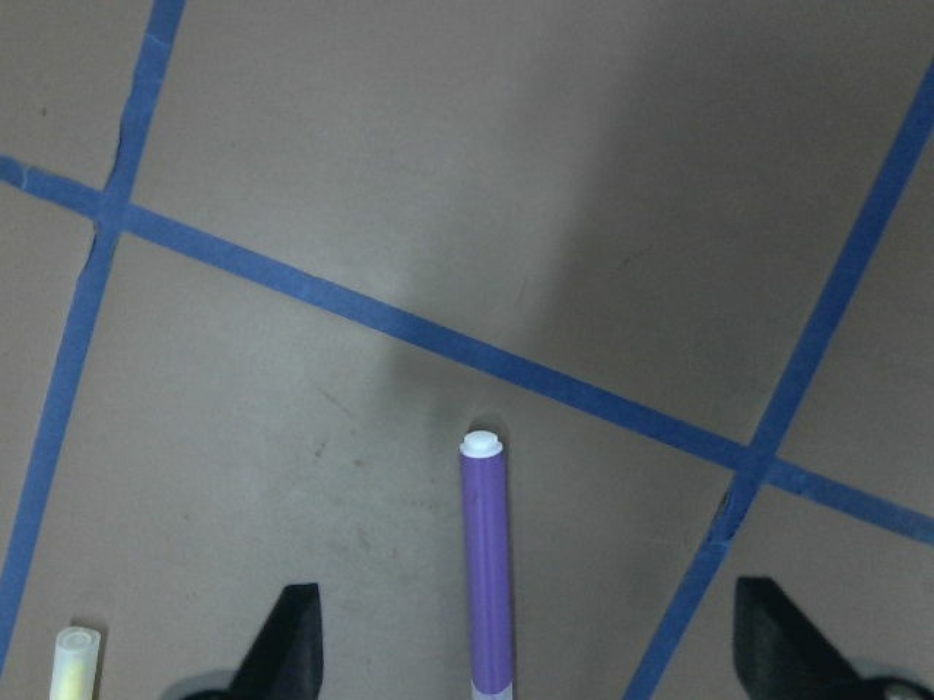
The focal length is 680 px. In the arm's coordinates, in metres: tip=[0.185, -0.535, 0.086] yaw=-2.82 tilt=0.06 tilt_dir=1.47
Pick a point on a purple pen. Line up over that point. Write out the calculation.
Purple pen: pixel (482, 448)
Going straight down, the gripper lands at: (512, 471)
Gap right in the picture ≈ -0.011 m
Gap up in the picture ≈ 0.012 m
Picture right, in the arm's axes = (cos(yaw), sin(yaw)) = (cos(-2.82), sin(-2.82)) = (-0.949, -0.316)
Picture up, in the arm's axes = (-sin(yaw), cos(yaw)) = (0.316, -0.949)
Move = gap right * picture right + gap up * picture up = -0.011 * (-0.949, -0.316) + 0.012 * (0.316, -0.949) = (0.014, -0.008) m
Goal = tip + move = (0.185, -0.535) + (0.014, -0.008) = (0.199, -0.543) m
Length of the move = sqrt(0.014^2 + (-0.008)^2) = 0.016 m
Already lined up (within 0.02 m)? 0.016 < 0.02, so yes
